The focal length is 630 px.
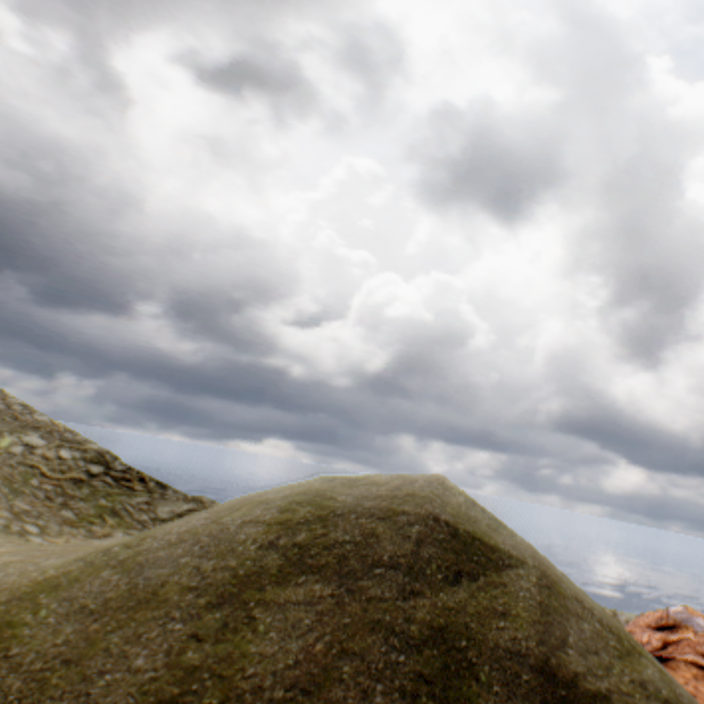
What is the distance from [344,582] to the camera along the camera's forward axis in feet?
32.8

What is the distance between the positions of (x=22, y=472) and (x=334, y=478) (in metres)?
25.3

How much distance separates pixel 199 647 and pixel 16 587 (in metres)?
3.46

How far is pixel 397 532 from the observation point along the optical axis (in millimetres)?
10966

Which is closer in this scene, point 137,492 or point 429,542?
point 429,542

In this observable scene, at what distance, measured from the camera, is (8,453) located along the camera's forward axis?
115 feet

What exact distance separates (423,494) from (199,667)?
16.4ft

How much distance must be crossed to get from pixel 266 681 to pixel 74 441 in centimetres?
3293

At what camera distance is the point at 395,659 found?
8.69 meters

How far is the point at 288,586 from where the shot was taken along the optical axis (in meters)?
10.0

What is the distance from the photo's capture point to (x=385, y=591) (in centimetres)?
974

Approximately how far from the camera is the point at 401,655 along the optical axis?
8.74m

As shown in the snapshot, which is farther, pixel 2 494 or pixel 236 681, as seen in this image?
pixel 2 494

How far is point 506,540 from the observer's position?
12.0 metres

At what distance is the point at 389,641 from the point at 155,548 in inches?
175

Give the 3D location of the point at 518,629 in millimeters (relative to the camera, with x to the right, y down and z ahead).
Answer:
(2500, 3987, 9318)

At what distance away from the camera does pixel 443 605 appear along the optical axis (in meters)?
9.61

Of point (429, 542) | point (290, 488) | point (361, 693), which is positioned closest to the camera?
point (361, 693)

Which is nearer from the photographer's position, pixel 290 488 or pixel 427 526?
pixel 427 526

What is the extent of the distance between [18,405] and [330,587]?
34761mm

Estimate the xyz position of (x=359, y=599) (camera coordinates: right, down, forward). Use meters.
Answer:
(0.25, 3.52, 9.63)

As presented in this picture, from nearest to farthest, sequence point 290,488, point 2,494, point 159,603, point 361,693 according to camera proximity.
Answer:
1. point 361,693
2. point 159,603
3. point 290,488
4. point 2,494

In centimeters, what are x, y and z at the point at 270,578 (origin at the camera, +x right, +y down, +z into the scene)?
(-105, 332, 1020)
